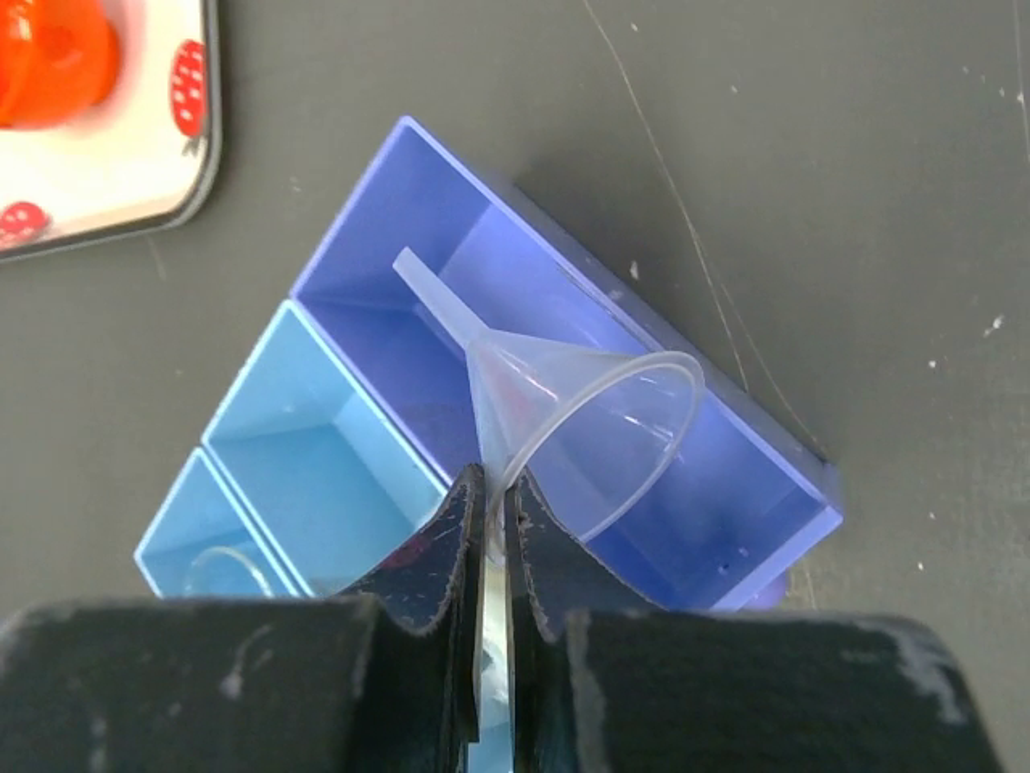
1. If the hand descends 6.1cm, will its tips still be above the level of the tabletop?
Yep
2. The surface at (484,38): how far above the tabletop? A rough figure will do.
About 0cm
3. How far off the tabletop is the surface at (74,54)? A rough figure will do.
About 3cm
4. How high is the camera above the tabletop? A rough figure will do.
About 23cm
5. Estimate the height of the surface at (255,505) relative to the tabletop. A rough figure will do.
About 7cm
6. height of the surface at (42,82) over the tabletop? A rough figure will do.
About 4cm
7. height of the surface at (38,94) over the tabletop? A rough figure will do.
About 4cm
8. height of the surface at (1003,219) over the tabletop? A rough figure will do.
About 0cm
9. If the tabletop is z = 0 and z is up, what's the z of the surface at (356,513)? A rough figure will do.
About 3cm
